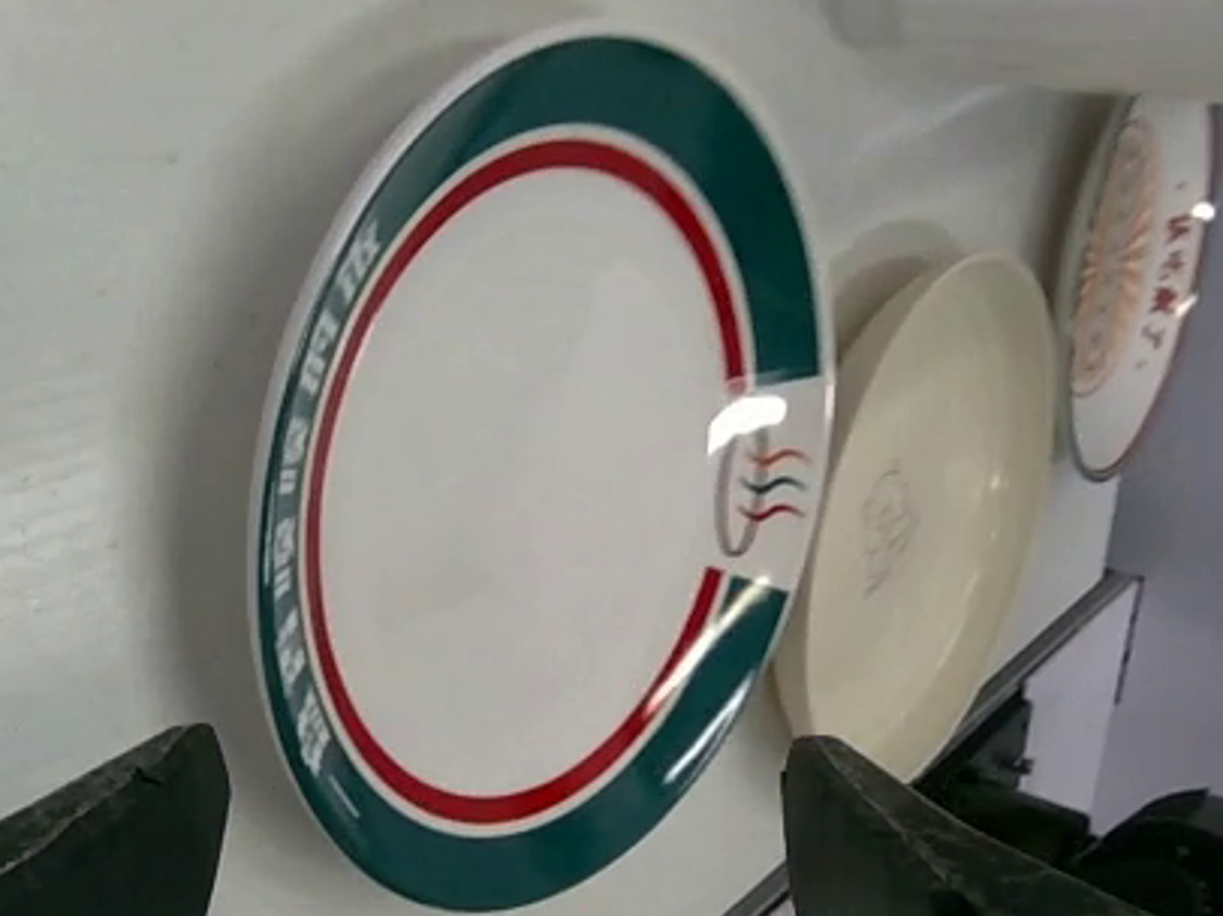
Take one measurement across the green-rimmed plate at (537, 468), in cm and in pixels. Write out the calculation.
Real span ~ 19.1 cm
Opposite edges: (453, 907), (628, 33)
Apparent span = sqrt((628 - 453)**2 + (907 - 33)**2) = 891 px
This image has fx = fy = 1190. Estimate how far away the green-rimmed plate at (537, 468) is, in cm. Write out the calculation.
Depth = focal length * real span / apparent span = 1190 * 19.1 / 891 = 25.5 cm
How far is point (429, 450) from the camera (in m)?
0.254
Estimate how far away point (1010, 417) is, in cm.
48.2
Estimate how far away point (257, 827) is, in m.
0.246
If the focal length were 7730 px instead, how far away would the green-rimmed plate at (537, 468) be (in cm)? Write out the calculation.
Depth = focal length * real span / apparent span = 7730 * 19.1 / 891 = 165.7 cm
